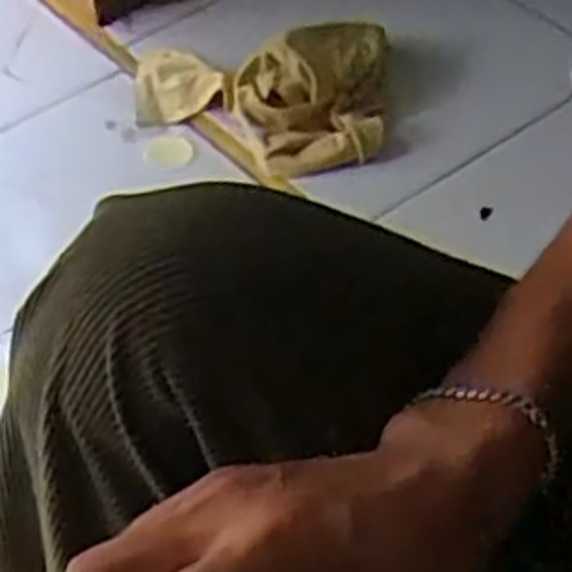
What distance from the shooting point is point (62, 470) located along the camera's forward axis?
42.5 centimetres

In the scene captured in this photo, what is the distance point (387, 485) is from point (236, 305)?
0.470 feet

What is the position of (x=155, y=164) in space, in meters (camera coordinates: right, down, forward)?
(-0.139, -0.128, 1.143)

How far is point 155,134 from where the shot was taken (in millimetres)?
1213

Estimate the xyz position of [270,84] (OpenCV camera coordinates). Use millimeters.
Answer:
(-18, -208, 1146)

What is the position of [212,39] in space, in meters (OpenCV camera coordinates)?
(-0.091, -0.299, 1.345)

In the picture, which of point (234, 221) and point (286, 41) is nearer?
point (234, 221)

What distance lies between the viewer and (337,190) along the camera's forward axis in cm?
110.4

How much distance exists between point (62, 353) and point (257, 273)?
3.58 inches

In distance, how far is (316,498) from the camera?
315 millimetres

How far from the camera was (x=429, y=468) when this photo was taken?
1.138 feet

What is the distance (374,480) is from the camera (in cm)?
33.5

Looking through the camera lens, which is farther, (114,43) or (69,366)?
(114,43)

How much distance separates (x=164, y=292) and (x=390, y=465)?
0.445 feet

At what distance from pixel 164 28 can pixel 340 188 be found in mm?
364

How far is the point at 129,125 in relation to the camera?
123.1 centimetres

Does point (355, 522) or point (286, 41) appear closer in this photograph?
point (355, 522)

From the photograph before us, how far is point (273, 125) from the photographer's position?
114.3 cm

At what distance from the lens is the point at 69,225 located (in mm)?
1138

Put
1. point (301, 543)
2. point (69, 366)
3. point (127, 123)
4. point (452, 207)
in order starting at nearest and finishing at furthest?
point (301, 543), point (69, 366), point (452, 207), point (127, 123)

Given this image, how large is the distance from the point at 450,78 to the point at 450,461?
0.930m

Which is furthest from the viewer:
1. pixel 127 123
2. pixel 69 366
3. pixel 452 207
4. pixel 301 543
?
pixel 127 123

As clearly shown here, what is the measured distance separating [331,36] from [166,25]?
0.243 metres
